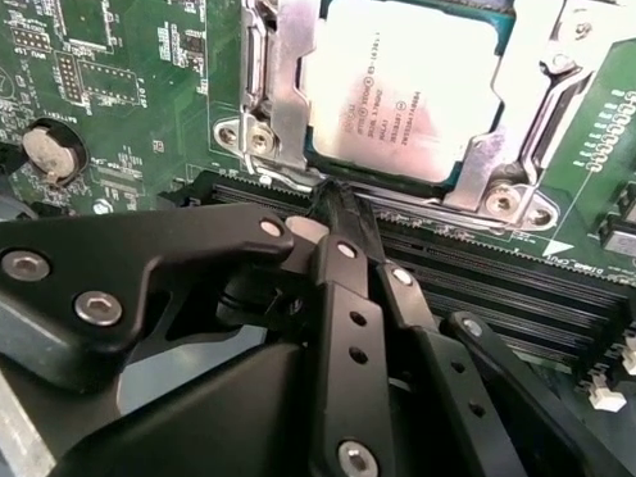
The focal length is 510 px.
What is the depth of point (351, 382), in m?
0.079
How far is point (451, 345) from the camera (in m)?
0.103
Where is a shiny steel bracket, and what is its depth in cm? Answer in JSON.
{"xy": [269, 59], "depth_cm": 13.1}
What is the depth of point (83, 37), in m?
0.151
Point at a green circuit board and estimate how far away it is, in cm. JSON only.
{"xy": [117, 83], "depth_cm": 15.8}
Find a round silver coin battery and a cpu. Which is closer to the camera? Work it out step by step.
Round silver coin battery: pixel (54, 148), depth ≈ 17.6 cm
Cpu: pixel (404, 83), depth ≈ 12.3 cm
Compare the depths: 12.3 < 17.6
Answer: cpu
